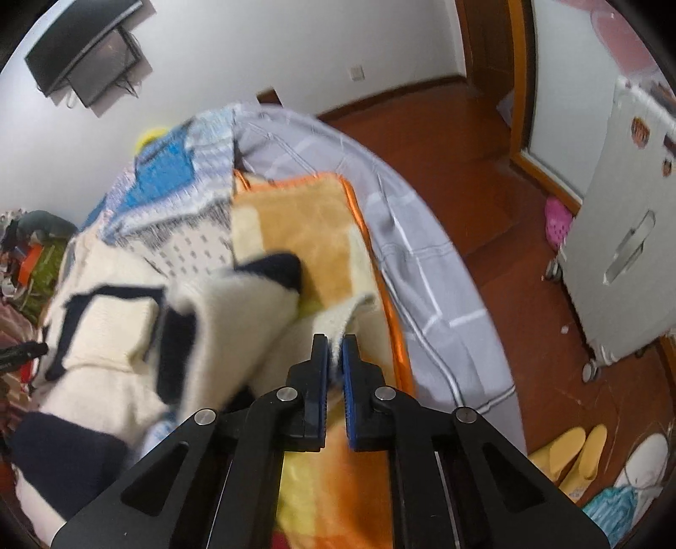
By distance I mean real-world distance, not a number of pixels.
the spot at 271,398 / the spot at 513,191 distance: 109.2 cm.
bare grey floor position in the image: Not in view.
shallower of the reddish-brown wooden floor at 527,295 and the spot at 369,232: The spot at 369,232.
